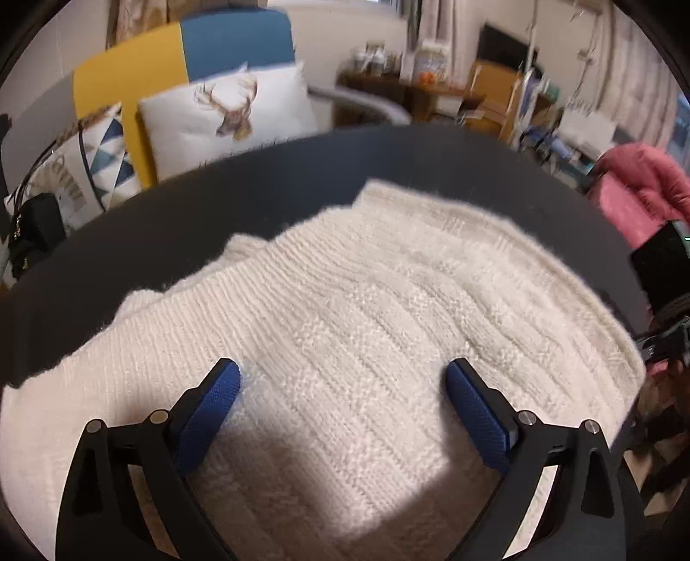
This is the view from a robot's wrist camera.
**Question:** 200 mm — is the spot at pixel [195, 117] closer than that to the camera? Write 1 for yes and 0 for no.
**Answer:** 0

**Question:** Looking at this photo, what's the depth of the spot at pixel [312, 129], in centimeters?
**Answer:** Its depth is about 76.4 cm.

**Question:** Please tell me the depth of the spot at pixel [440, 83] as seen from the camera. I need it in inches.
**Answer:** 39.7 in.

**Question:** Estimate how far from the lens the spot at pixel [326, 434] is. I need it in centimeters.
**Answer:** 12.5 cm from the camera.

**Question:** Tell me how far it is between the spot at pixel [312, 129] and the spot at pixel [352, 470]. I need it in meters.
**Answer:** Around 0.909 m, point to point.

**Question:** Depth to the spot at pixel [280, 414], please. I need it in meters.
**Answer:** About 0.132 m.

